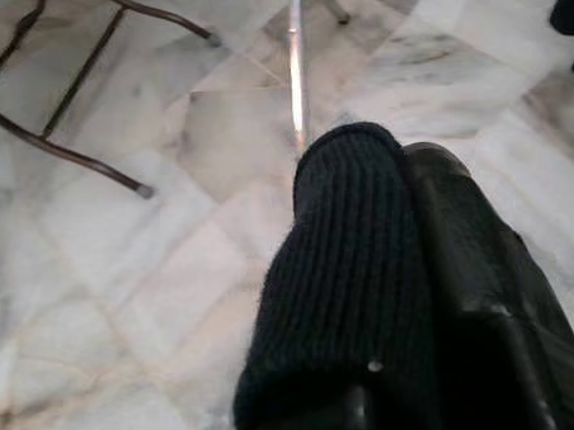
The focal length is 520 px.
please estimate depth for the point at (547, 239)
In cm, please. 86.1 centimeters
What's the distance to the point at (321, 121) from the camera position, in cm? 109.1 centimeters
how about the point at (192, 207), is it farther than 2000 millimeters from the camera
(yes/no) No
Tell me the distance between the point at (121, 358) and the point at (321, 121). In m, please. 0.602 meters
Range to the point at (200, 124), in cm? 115.6 centimeters
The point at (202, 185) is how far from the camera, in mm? 1066 millimeters
